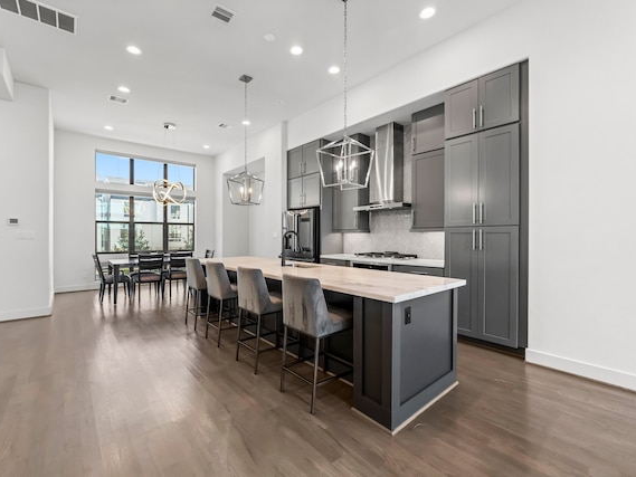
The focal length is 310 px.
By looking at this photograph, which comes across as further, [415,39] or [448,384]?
[415,39]

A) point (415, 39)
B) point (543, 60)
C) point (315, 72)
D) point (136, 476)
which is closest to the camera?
point (136, 476)

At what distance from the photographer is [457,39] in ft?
11.3

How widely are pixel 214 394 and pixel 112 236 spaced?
6.47 meters

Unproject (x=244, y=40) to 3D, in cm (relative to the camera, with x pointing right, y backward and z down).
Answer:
(-85, -350, -226)

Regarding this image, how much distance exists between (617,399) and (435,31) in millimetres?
3705

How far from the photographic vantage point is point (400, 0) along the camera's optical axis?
2.93m

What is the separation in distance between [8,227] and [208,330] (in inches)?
130

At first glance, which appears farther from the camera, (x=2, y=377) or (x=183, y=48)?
(x=183, y=48)

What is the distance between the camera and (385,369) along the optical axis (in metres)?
1.91

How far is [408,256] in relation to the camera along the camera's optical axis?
4.48m

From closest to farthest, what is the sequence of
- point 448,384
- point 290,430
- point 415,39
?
point 290,430
point 448,384
point 415,39

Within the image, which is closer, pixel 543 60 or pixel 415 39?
pixel 543 60

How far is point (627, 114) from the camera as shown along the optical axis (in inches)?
97.9

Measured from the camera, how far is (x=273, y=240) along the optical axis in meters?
6.37

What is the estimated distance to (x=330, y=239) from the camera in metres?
5.55

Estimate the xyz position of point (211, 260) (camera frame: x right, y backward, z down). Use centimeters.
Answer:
(-128, -364, 27)

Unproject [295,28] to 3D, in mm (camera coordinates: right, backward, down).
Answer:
(-247, -3318, -2267)

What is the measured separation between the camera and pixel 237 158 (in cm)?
752

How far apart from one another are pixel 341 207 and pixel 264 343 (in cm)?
286

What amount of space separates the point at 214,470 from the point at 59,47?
4.71m

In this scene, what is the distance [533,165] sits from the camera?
2942 mm

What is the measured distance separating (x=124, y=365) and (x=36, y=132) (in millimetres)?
3949
